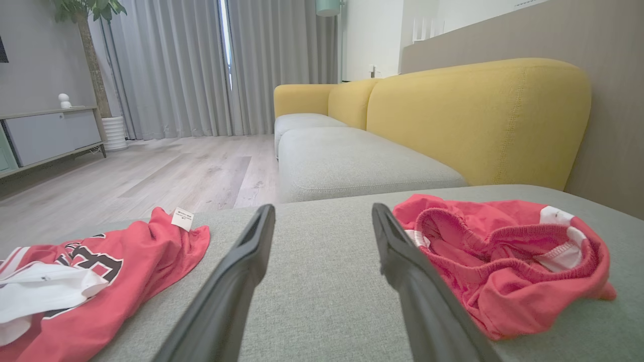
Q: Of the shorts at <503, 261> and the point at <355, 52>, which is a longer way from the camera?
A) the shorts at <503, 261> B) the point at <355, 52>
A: B)
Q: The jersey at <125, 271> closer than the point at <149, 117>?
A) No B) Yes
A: B)
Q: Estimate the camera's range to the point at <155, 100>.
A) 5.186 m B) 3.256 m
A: B)
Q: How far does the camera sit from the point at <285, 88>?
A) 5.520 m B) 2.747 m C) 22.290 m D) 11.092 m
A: B)
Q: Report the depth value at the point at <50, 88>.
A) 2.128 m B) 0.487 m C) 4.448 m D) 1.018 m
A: A)
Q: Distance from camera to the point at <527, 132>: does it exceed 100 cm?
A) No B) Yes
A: A)
